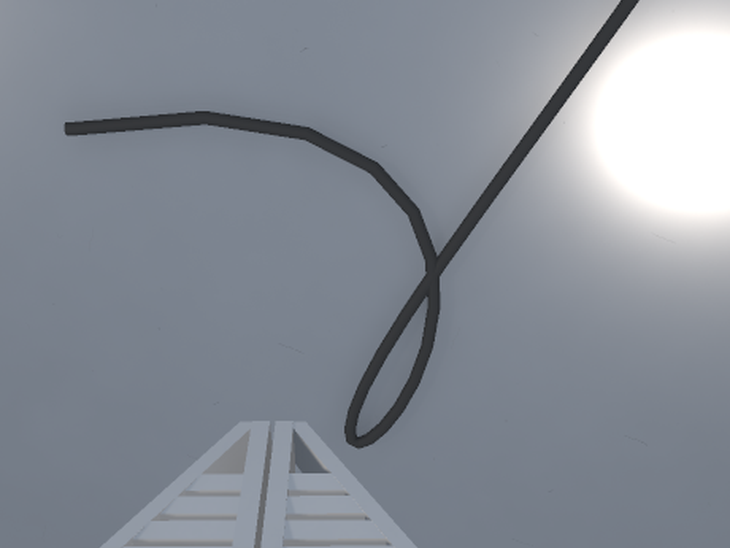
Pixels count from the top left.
Q1. Pixel <284, 16> and pixel <161, 434>: which of them is farther from the lens?
A1. Pixel <161, 434>

Q2. Between pixel <648, 507> and pixel <662, 183>, what's closest to the camera?
A2. Pixel <662, 183>

Q3. What is the distance between the camera and pixel <697, 324>?
A3. 35.2 cm

Q4. Tell me if pixel <454, 375> is beyond 86 cm from the camera. Answer yes or no.
A4. No

Q5. depth from camera for pixel <113, 502>
A5. 39.4 cm

